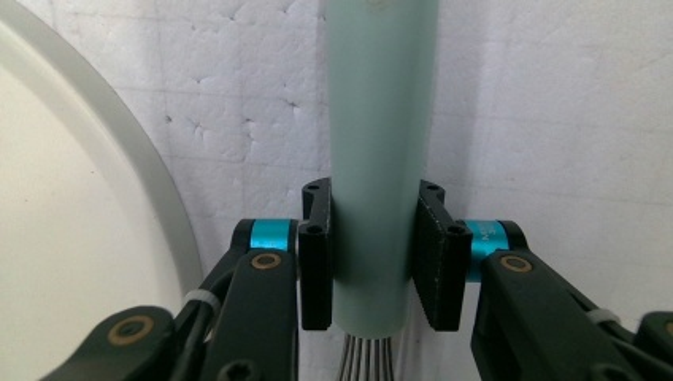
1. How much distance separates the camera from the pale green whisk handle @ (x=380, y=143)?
Approx. 2.7 inches
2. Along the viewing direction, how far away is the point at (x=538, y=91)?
Approx. 3.7 inches
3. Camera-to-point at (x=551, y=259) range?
Approx. 4.3 inches
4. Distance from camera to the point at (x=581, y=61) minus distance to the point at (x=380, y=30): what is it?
Approx. 1.1 inches
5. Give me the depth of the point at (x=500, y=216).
Approx. 4.2 inches
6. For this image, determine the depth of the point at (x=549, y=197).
Approx. 4.0 inches
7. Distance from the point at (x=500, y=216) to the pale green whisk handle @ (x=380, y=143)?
Approx. 2.3 inches
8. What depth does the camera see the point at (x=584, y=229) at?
Approx. 4.1 inches
